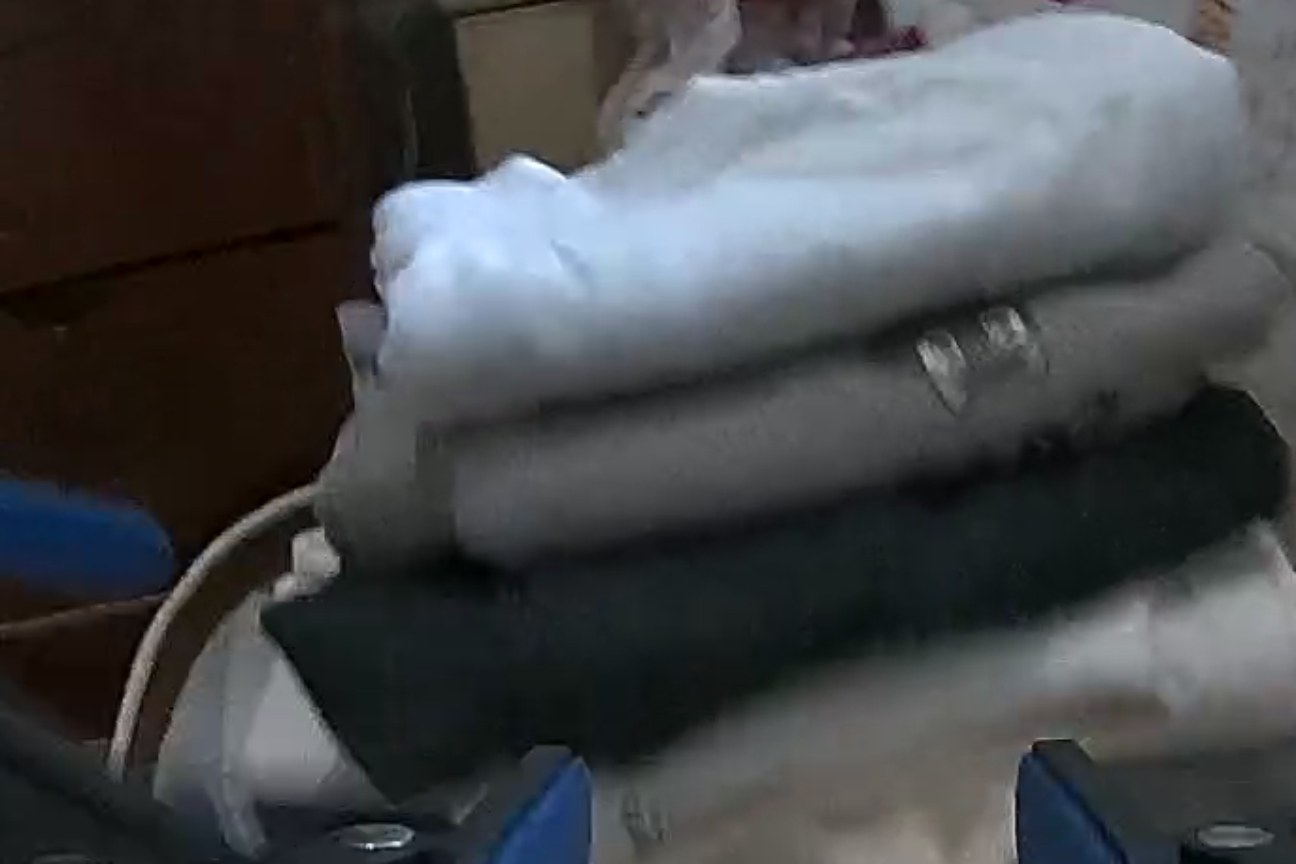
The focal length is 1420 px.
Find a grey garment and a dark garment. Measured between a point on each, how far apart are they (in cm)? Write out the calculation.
Grey garment: at (970, 391), depth ≈ 36.5 cm
Dark garment: at (446, 672), depth ≈ 34.3 cm
Offset across the image ≈ 15.0 cm
Depth offset = 36.5 − 34.3 = 2.2 cm
Distance = √(offset across the image² + depth offset²) = √(15.0² + 2.2²) = 15.2 cm
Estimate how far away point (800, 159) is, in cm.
40.0
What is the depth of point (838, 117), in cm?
42.1
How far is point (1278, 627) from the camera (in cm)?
38.5
